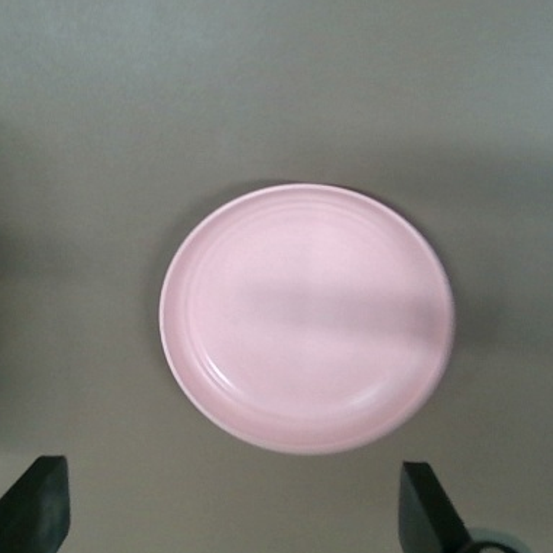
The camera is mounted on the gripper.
Distance from the end of the fingers to the pink plate seen at (305, 317), please. Reply in plain English. Answer: Around 25 centimetres to the pink plate seen at (305, 317).
